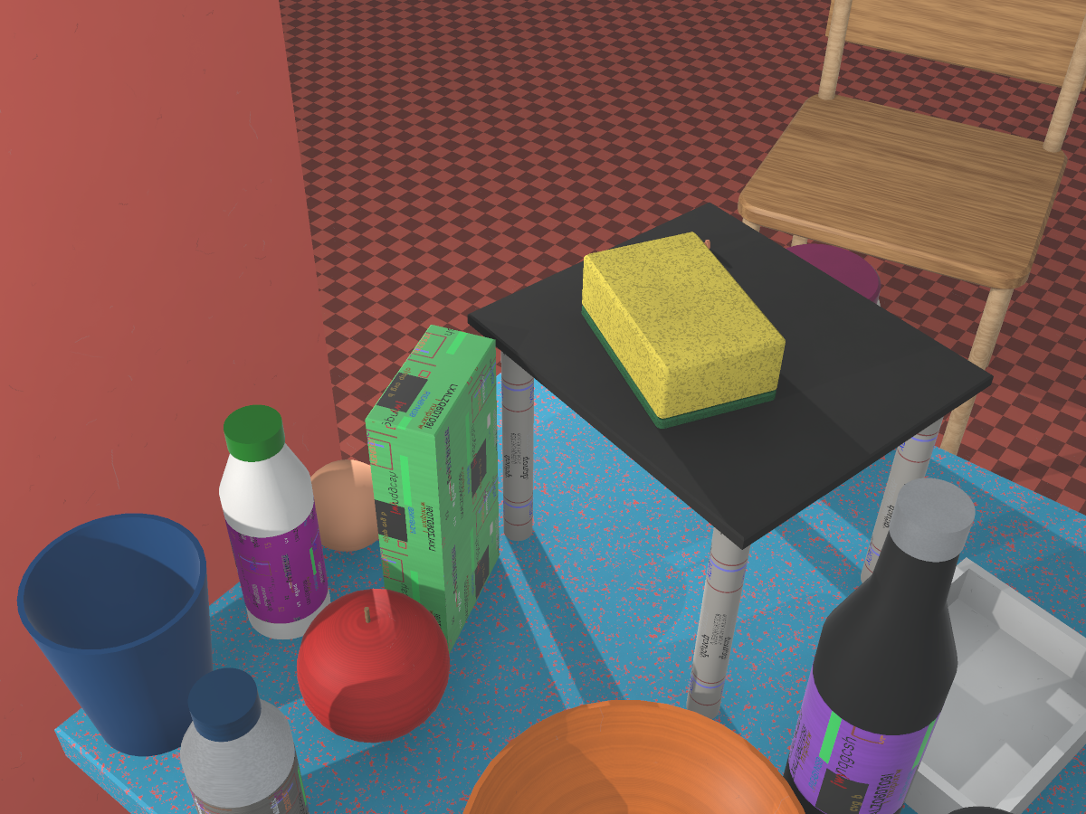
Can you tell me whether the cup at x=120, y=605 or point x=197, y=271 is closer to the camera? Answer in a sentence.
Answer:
Looking at the cup at x=120, y=605 and point x=197, y=271, what sits nearer the lens is the cup at x=120, y=605.
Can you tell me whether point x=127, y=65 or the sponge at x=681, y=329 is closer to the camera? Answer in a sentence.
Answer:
Looking at point x=127, y=65 and the sponge at x=681, y=329, what sits nearer the lens is the sponge at x=681, y=329.
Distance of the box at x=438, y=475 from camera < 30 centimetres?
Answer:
nope
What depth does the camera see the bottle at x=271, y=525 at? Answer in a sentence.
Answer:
The bottle at x=271, y=525 lies at roughly 65.0 centimetres from the camera.
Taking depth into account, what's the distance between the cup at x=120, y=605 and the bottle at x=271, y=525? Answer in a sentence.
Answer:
The estimated distance from the bottle at x=271, y=525 to the cup at x=120, y=605 is 10.0 centimetres.
